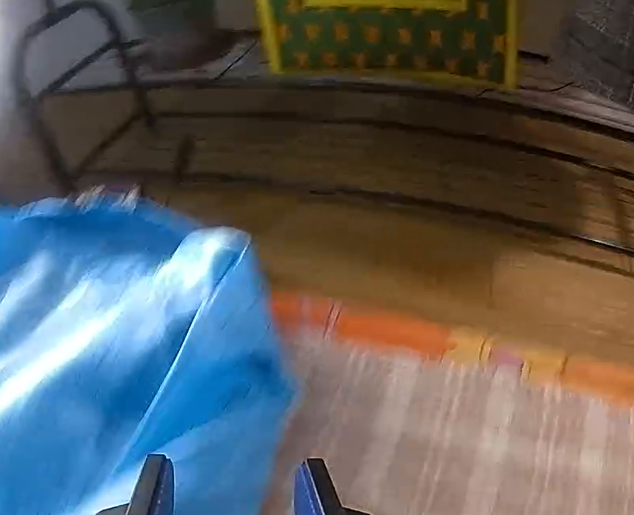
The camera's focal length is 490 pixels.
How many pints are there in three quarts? Six pints
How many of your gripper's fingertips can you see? Two
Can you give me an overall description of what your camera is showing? A shiny blue piece of material fills the left side, next to a pale checked surface with an orange and yellow border. Behind them are a wooden floor, dark metal bars and a green and yellow patterned item at the top. The tips of your gripper show at the bottom, and the picture is somewhat blurred.
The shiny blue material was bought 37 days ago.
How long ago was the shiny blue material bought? 37 days ago
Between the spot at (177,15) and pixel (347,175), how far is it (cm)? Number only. 40
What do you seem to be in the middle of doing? Possibly handling a piece of blue fabric
